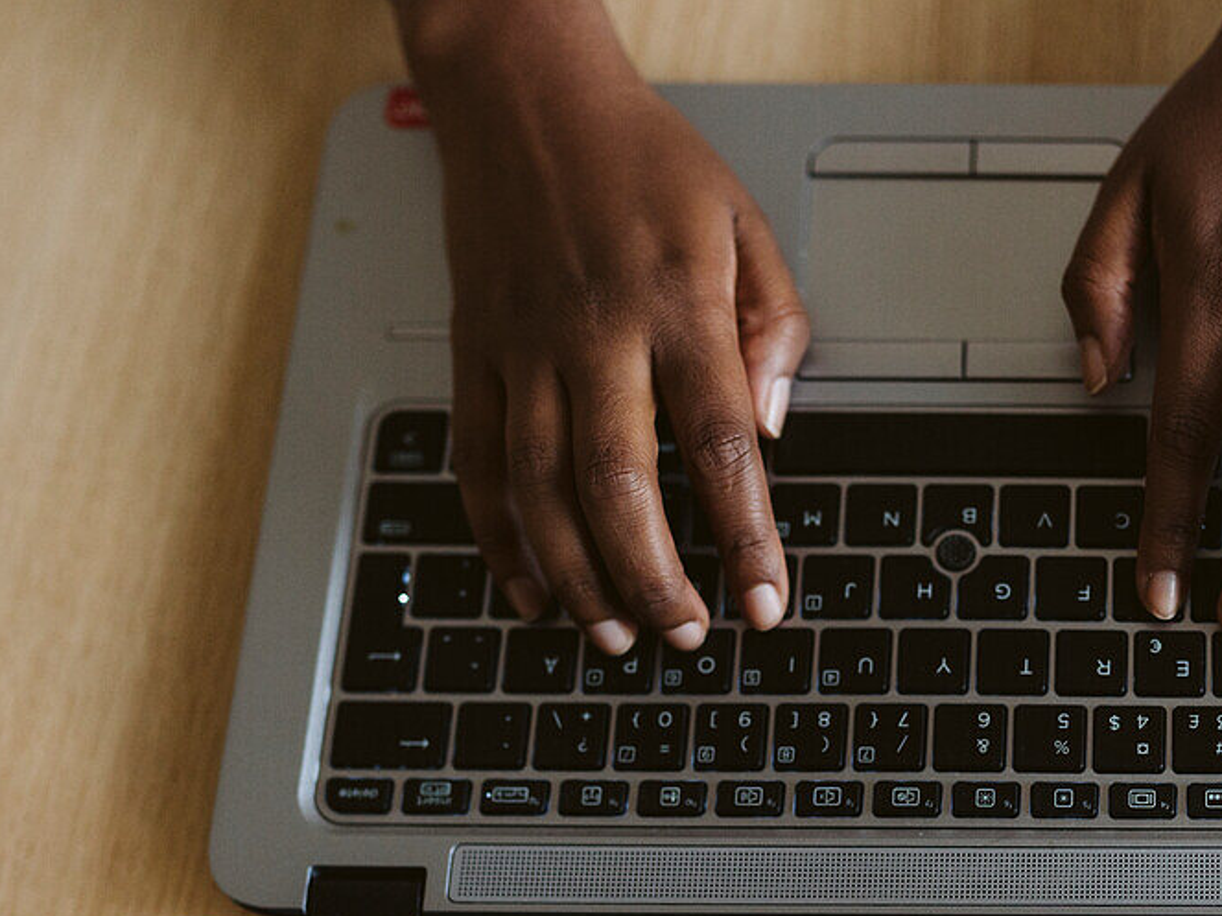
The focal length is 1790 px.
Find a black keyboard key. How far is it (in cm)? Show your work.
Position in the image: (963, 446)
Opposite edges: (776, 446), (1145, 446)
Apparent size = 1145 - 776 = 369 px
Physical size ≈ 9.3 cm
Distance = focal length × physical size / apparent size = 1790 × 9.3 / 369 = 45.1 cm
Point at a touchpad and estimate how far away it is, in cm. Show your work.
Position in the image: (942, 258)
Opposite edges: (806, 264), (1073, 247)
Apparent size = √((1073 - 806)² + (264 - 247)²) = 268 px
Physical size ≈ 7.1 cm
Distance = focal length × physical size / apparent size = 1790 × 7.1 / 268 = 47.4 cm
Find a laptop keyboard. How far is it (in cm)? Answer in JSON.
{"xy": [918, 653], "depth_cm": 43.4}
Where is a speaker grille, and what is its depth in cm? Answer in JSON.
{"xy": [850, 874], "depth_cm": 41.7}
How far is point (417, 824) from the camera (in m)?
0.433
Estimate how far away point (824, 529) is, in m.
0.448
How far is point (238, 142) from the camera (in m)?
0.513
